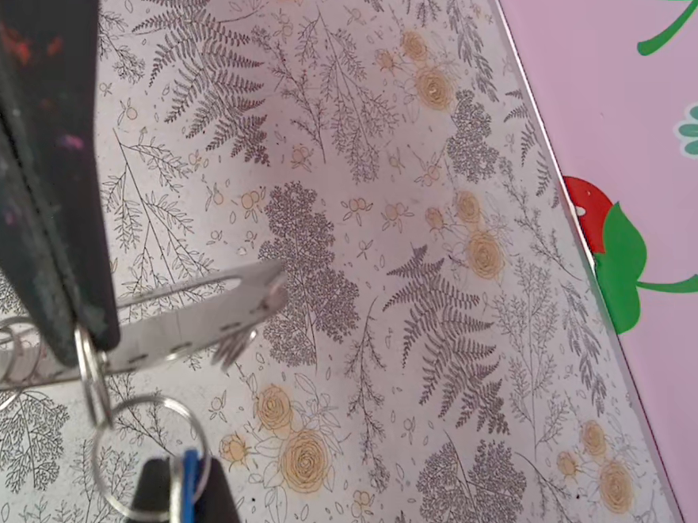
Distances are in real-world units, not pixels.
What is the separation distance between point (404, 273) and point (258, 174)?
14.8 centimetres

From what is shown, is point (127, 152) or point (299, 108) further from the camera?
point (299, 108)

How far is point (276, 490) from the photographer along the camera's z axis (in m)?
0.394

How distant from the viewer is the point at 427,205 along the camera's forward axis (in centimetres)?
50.7

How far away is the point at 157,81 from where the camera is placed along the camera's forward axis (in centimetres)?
37.3

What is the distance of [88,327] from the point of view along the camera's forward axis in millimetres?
74

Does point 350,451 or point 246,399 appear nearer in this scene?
point 246,399

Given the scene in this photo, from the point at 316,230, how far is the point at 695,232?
0.336 metres

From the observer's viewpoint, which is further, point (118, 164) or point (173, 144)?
point (173, 144)

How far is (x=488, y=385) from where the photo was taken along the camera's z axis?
1.693ft

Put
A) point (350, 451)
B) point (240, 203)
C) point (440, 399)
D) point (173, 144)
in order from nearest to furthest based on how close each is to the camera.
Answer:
point (173, 144) < point (240, 203) < point (350, 451) < point (440, 399)

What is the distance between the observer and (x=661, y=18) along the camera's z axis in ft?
1.757

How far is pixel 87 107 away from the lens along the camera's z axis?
58 mm

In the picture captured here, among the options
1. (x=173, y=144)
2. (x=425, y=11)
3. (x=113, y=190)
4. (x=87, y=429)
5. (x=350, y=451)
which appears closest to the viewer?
(x=87, y=429)

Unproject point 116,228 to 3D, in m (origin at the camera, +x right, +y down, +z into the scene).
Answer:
(-0.160, -0.020, 0.345)

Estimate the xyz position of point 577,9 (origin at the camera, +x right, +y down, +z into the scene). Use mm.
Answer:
(209, -230, 577)

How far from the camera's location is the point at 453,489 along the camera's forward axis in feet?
1.578

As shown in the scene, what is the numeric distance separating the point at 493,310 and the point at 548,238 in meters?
0.099

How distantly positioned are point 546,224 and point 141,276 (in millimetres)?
396

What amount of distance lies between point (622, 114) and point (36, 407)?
557 mm

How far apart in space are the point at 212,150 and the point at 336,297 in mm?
145

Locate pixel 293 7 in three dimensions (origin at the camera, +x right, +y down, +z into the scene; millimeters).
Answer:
(-47, -208, 454)

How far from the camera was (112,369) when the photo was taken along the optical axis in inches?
4.18
